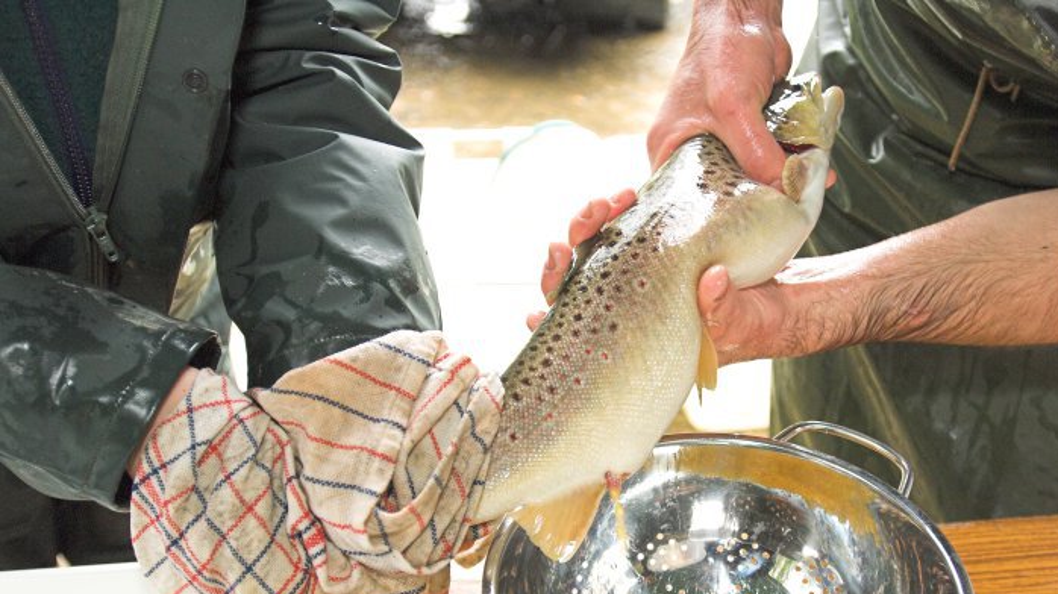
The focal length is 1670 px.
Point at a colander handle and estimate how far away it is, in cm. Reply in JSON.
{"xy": [854, 438], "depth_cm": 105.8}
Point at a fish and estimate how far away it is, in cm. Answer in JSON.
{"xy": [646, 320], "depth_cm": 103.9}
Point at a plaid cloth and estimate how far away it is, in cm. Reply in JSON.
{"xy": [323, 517], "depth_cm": 96.1}
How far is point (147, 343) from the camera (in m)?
0.985
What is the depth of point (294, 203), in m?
1.145
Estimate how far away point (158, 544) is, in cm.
94.8
